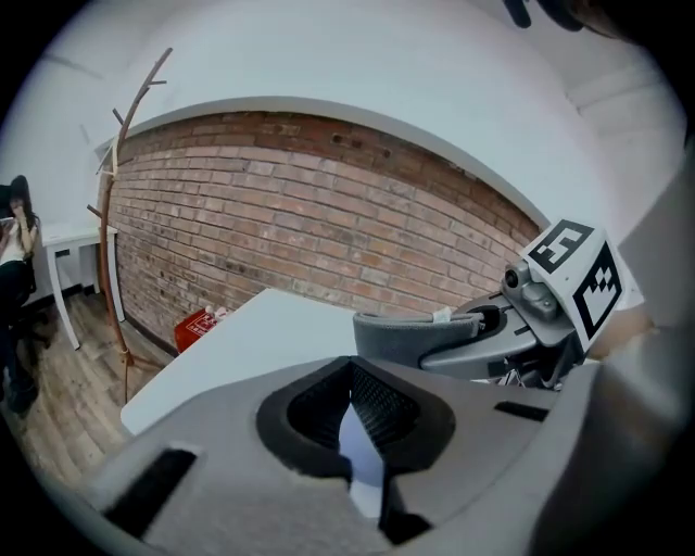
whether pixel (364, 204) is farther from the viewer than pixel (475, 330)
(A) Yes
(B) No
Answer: A
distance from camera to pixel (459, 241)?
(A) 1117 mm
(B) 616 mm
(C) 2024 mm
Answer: B
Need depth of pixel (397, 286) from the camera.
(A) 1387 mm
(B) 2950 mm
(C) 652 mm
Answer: C
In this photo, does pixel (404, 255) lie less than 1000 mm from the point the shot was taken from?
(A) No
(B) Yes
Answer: B
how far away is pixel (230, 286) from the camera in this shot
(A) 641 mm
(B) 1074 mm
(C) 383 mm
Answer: A
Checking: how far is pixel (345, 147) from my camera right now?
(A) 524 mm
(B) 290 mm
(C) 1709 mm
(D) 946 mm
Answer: A
